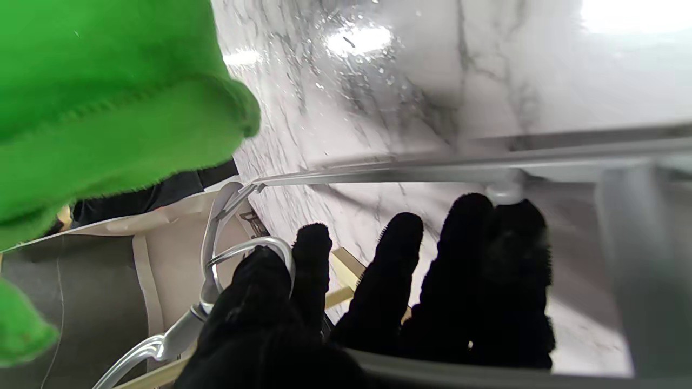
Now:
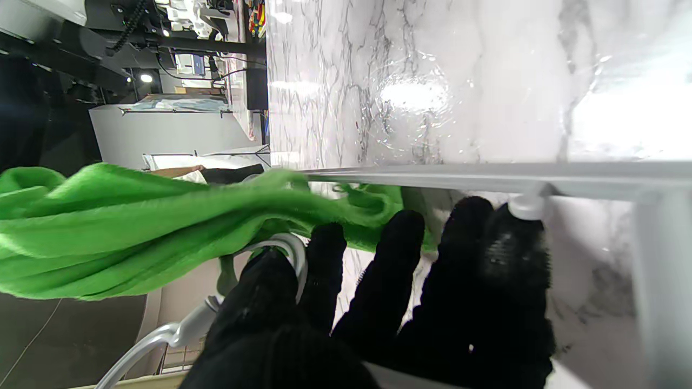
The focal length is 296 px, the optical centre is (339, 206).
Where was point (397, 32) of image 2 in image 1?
out of view
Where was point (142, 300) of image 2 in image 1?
[142, 305]
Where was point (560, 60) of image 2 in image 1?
out of view
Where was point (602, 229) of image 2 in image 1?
[508, 107]
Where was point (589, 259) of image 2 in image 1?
[504, 139]
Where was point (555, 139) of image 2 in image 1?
[453, 31]
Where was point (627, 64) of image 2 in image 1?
out of view
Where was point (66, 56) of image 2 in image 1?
out of view
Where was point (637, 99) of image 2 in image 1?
out of view
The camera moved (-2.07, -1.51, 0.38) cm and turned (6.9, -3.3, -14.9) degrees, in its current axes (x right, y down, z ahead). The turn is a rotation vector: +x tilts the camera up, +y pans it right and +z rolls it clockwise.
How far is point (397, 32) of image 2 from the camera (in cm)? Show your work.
Match in image 1: out of view, so can't triangulate
Depth by eye ≈ 22.5 cm
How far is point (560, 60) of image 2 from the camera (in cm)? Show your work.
Match in image 1: out of view, so can't triangulate
Depth by eye ≈ 12.0 cm
